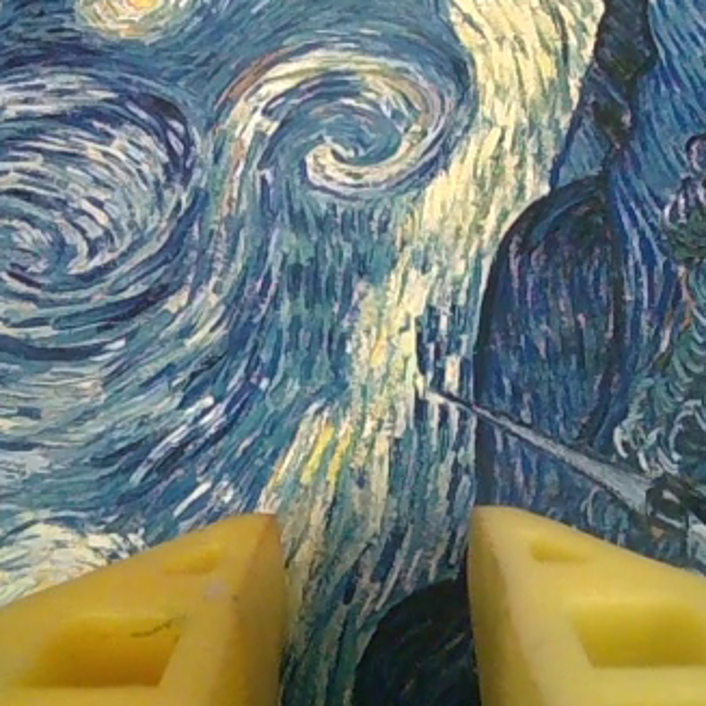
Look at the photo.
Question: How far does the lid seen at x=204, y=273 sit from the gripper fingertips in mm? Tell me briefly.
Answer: Looks like 43 mm.

